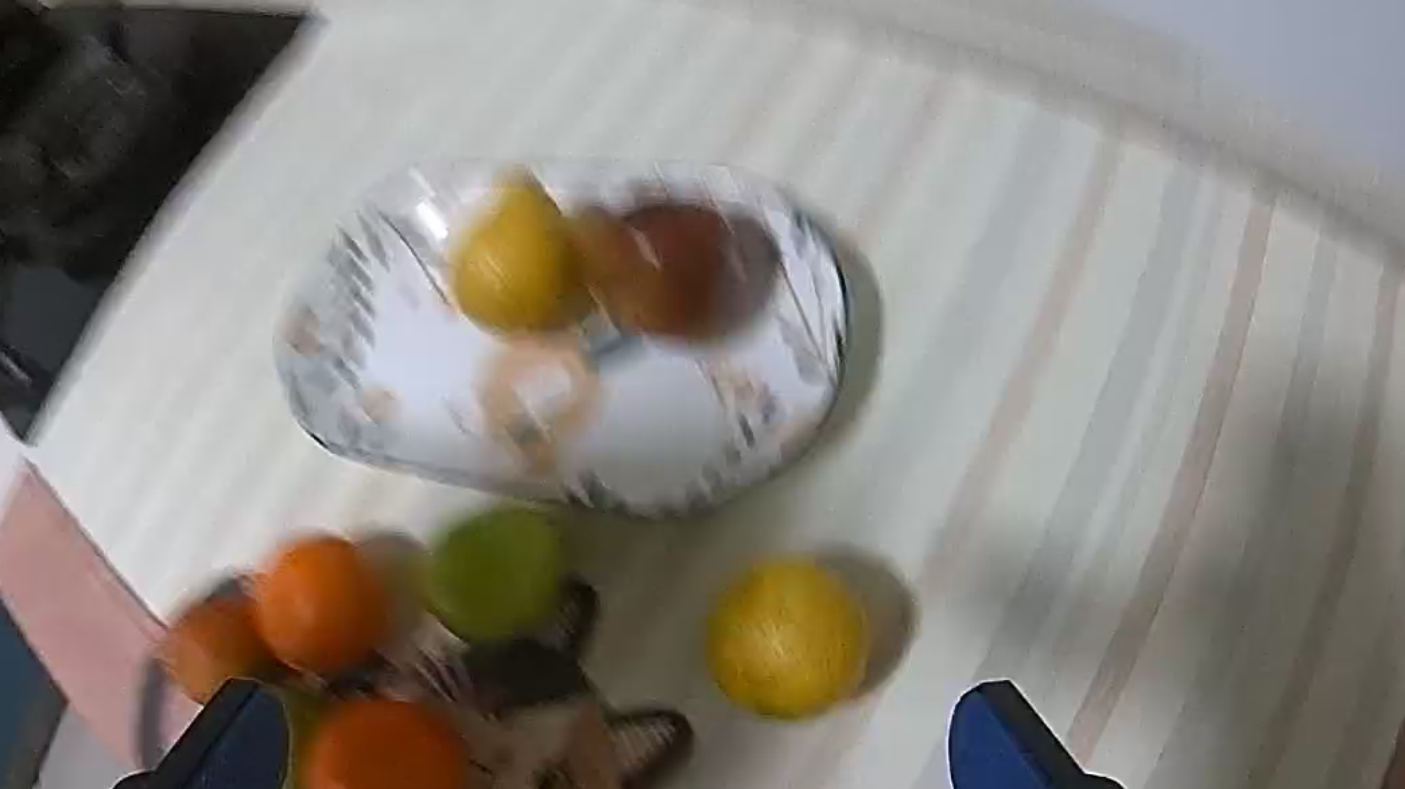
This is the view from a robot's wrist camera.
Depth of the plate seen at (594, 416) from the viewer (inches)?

About 14.3in.

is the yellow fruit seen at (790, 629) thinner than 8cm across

Yes.

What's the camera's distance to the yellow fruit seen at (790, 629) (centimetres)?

It's roughly 26.8cm from the lens.

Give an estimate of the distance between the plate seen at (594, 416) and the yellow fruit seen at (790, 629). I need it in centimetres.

It's about 13.8cm.

